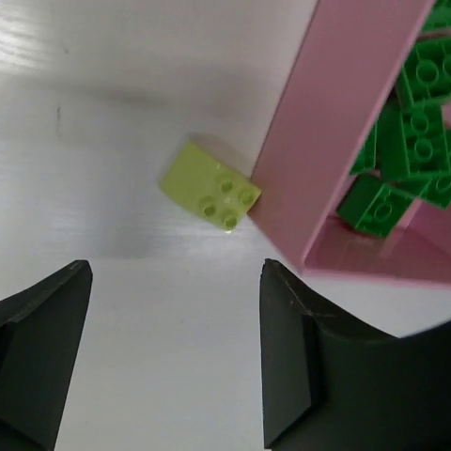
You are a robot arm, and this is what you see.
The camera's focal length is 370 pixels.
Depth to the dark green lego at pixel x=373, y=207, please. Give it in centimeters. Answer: 23.3 cm.
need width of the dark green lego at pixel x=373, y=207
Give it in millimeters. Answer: About 37 mm.
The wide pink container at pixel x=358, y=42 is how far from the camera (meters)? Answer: Approximately 0.155 m.
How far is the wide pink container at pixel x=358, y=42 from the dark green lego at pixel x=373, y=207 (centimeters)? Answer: 11.3 cm
